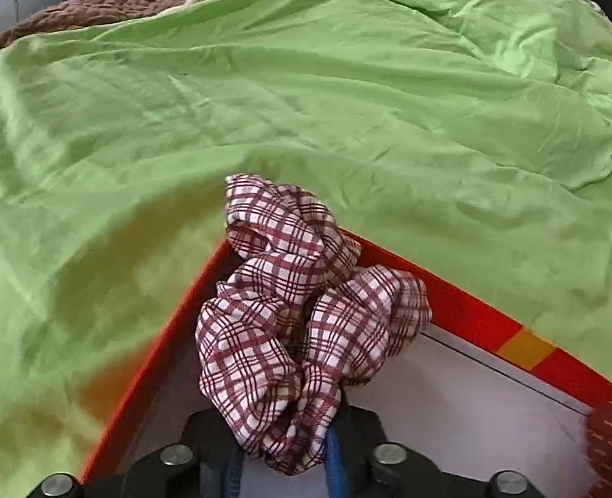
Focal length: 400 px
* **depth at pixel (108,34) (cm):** 24
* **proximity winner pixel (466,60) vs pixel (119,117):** pixel (119,117)
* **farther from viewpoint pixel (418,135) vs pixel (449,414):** pixel (418,135)
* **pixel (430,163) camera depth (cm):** 26
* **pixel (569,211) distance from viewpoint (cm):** 30
